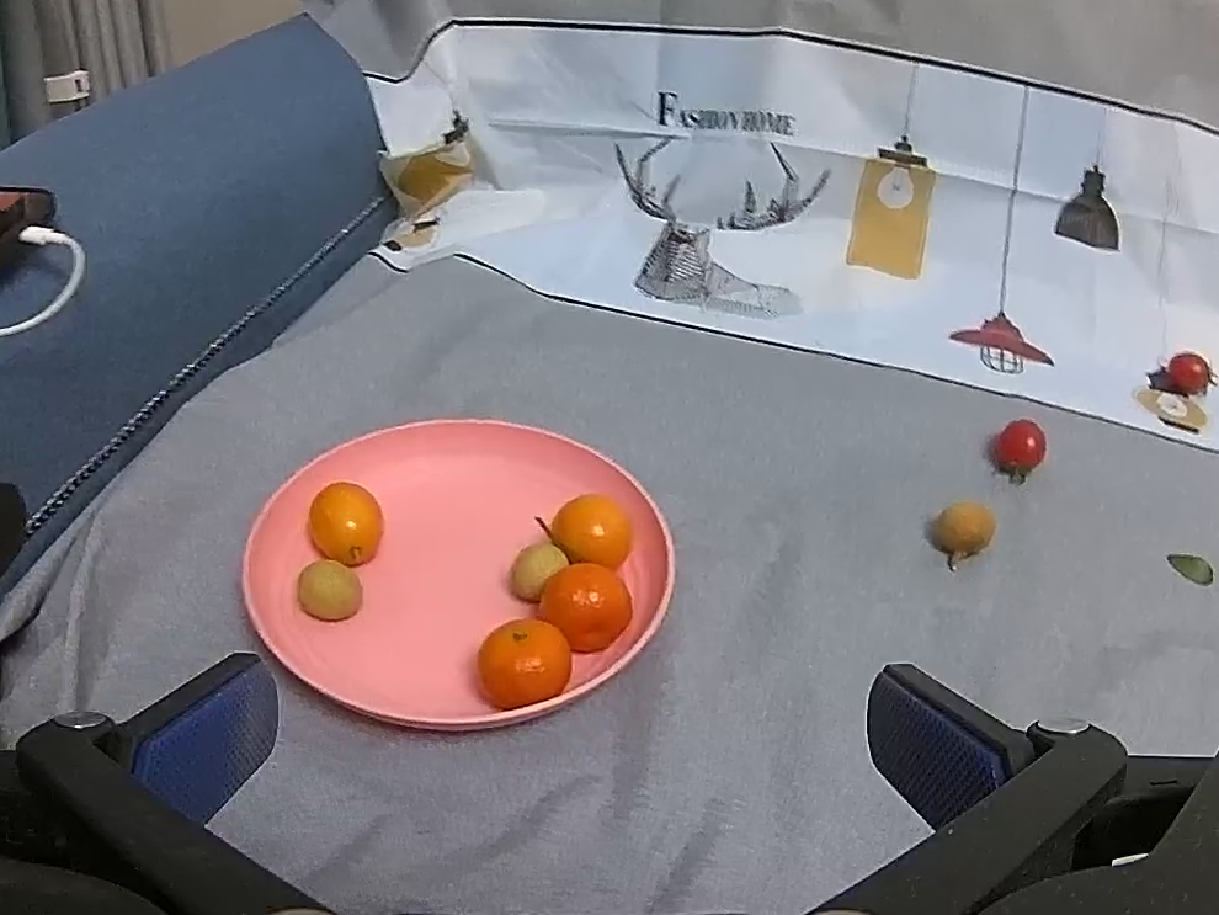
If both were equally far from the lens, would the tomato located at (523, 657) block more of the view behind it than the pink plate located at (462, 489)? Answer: no
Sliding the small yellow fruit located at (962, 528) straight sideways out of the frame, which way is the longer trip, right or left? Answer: left
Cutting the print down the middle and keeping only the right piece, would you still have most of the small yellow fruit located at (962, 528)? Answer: yes
